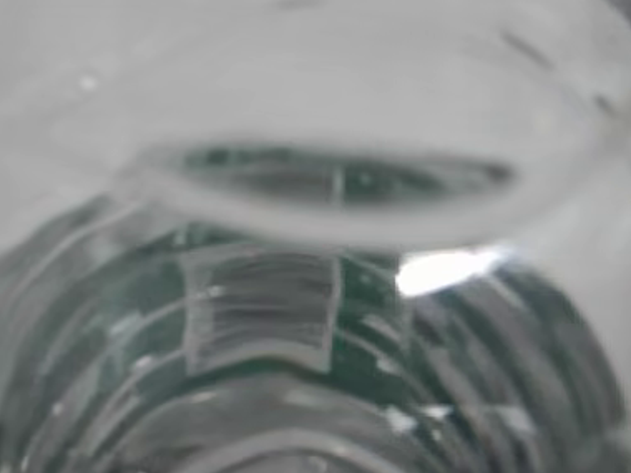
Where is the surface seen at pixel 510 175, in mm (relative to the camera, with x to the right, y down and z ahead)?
(69, -22, 297)

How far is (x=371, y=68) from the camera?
0.347 m

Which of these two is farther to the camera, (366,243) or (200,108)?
(200,108)

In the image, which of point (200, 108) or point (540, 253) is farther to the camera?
point (200, 108)

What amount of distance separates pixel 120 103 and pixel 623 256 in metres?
0.179

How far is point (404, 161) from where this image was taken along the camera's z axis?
0.295 meters

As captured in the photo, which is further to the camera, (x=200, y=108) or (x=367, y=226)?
(x=200, y=108)

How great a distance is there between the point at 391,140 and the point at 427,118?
25mm

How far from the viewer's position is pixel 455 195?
28.1cm

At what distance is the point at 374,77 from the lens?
34.2cm

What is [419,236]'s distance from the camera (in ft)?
0.846

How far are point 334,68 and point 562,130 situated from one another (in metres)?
0.093

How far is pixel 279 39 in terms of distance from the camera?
14.01 inches

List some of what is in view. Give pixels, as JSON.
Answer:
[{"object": "bottle", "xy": [293, 319]}]

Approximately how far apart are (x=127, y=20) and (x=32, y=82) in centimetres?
6.6

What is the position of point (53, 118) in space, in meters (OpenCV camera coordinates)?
(-0.093, -0.042, 0.281)

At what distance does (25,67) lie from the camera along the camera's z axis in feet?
1.006

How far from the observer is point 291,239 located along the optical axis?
0.801ft
